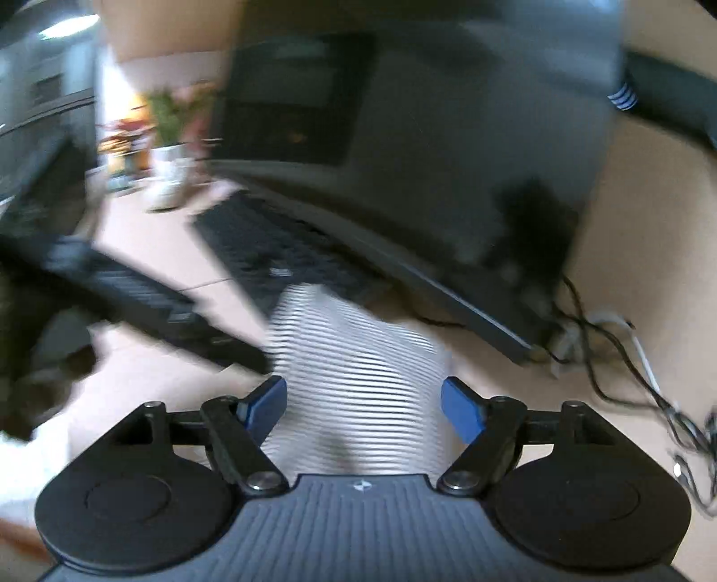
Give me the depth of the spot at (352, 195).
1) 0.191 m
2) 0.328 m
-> 2)
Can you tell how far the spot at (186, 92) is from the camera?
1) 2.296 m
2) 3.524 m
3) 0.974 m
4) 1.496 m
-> 3)
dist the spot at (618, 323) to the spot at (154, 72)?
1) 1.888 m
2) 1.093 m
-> 1)
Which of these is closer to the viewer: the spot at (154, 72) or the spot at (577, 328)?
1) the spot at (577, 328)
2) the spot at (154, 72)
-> 1)
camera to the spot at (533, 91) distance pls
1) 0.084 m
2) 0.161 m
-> 2)
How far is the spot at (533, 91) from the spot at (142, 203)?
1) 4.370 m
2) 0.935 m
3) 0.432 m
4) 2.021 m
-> 2)
